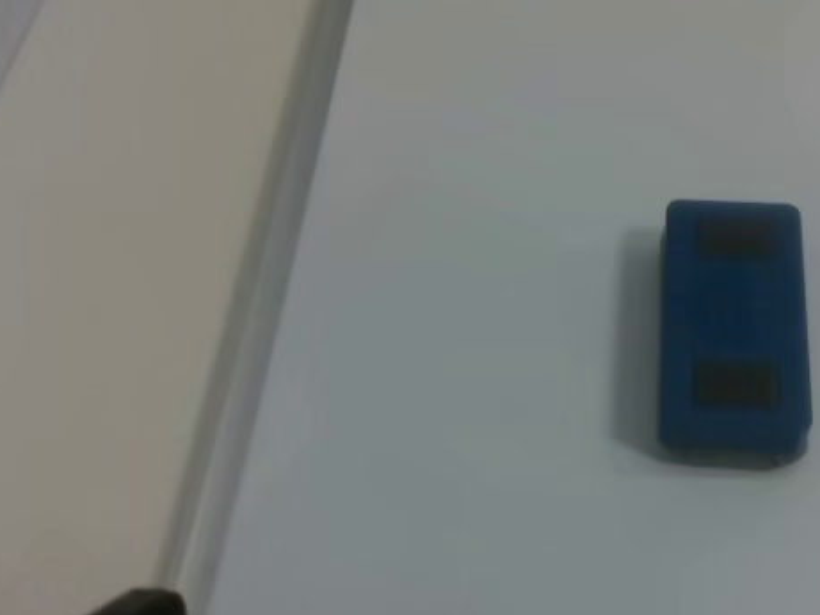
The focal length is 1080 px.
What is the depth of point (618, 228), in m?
0.47
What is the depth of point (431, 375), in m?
0.44
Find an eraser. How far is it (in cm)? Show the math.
Location: (733, 333)
Opposite edges: (659, 333), (806, 333)
Size in pixels = 806 − 659 = 147 px
Actual size ≈ 5.7 cm
Distance from the camera = focal length × actual size / size in pixels = 1080 × 5.7 / 147 = 41.9 cm
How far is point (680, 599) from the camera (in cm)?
39.0
